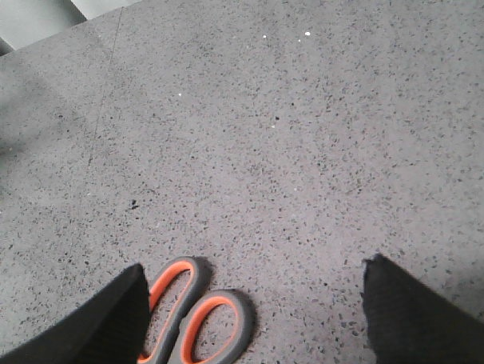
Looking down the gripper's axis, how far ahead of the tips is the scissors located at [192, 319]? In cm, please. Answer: Approximately 9.5cm.
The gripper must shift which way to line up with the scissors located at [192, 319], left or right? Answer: Going by the photo, left.
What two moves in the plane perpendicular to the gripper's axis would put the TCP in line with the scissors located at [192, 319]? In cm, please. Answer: Move 4.0cm to the left and 8.9cm down.
